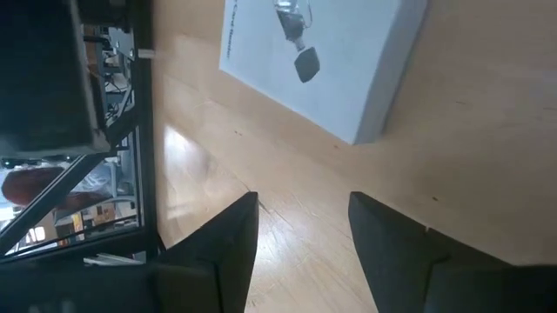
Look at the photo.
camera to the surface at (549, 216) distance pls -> about 6.4 centimetres
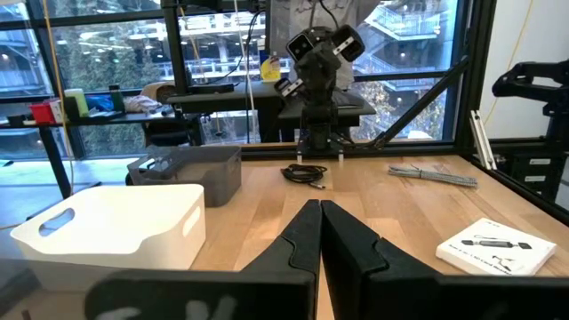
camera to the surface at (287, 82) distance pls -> about 57.4 centimetres
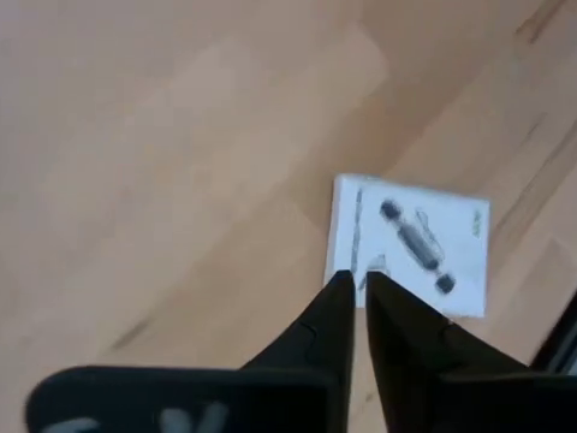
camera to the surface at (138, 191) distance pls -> about 23.5 centimetres
